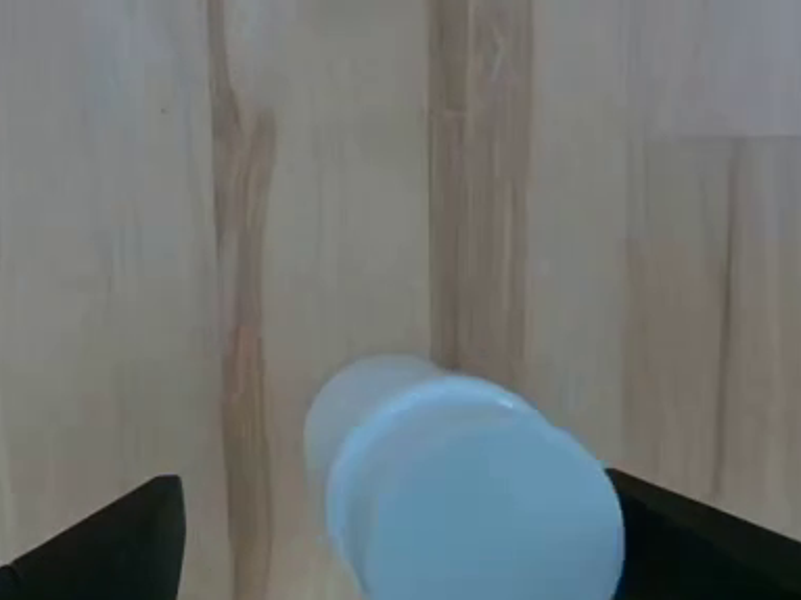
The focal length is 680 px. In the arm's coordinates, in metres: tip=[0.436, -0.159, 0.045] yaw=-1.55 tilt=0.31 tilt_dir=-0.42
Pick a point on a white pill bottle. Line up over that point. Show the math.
White pill bottle: pixel (467, 513)
Going straight down, the gripper lands at: (379, 493)
Offset right in the image ≈ 0.007 m
Offset up in the image ≈ 0.003 m
Image right, in the arm's axes = (cos(yaw), sin(yaw)) = (cos(-1.55), sin(-1.55)) = (0.021, -1.000)
Image up, in the arm's axes = (-sin(yaw), cos(yaw)) = (1.000, 0.021)
Move = offset right × image right + offset up × image up = 0.007 × (0.021, -1.000) + 0.003 × (1.000, 0.021) = (0.003, -0.007) m
New position = tip + move = (0.436, -0.159) + (0.003, -0.007) = (0.439, -0.166) m
Distance to move = √(0.003² + (-0.007)²) = 0.008 m
Lined up already (within 0.02 m)? 0.008 < 0.02, so yes
